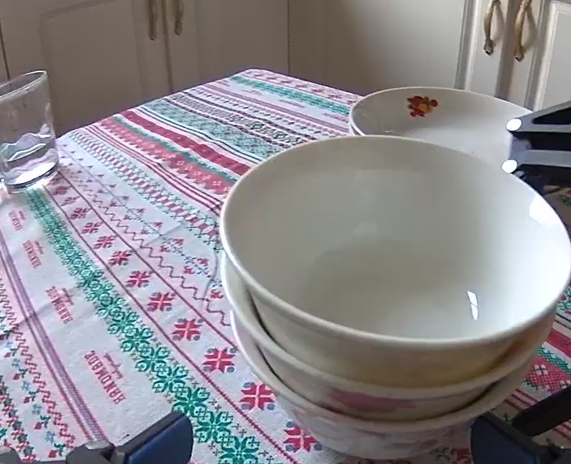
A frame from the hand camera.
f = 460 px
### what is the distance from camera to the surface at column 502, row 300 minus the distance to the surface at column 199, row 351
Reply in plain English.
Approximately -2.8 in.

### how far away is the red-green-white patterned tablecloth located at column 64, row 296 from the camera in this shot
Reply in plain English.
It's about 10.0 in away.

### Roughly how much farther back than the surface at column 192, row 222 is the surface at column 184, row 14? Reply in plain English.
By about 27.5 in.

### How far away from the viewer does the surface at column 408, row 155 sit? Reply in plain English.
Roughly 6.8 in from the viewpoint.

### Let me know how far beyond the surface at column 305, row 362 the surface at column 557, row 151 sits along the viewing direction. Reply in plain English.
About 3.0 in further away.

